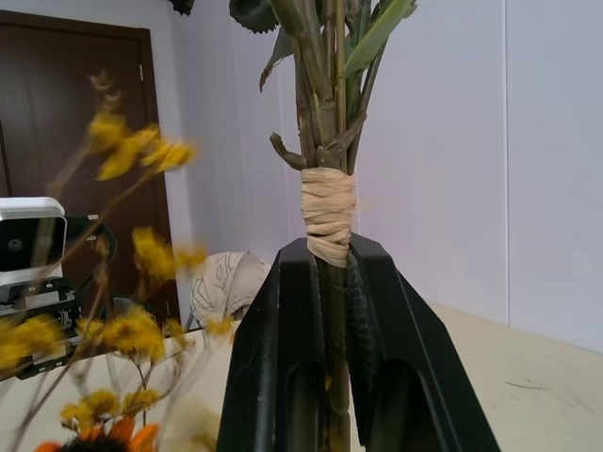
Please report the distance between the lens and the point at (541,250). 577 mm.
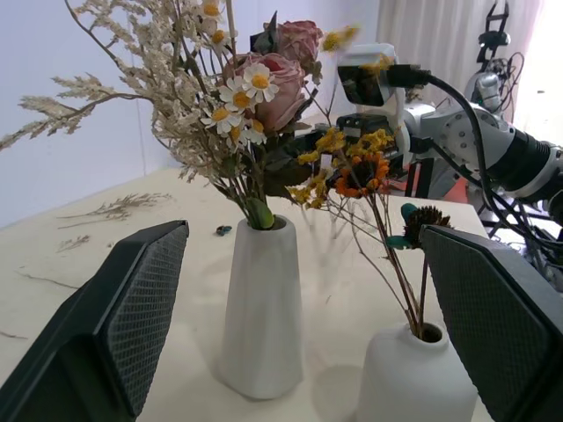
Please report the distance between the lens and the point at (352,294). 429 mm.
